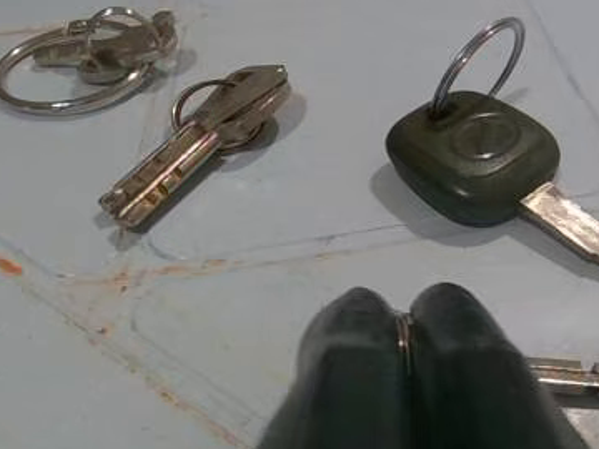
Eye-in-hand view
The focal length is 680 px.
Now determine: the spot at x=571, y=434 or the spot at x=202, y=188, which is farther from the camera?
spot at x=202, y=188
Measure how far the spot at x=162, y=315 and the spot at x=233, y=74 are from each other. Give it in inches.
2.8
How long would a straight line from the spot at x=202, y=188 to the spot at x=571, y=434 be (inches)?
3.9
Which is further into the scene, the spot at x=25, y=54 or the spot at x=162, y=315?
spot at x=25, y=54
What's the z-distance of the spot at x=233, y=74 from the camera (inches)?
6.6
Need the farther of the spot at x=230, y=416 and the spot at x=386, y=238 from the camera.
spot at x=386, y=238
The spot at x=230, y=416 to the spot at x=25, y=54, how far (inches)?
5.1
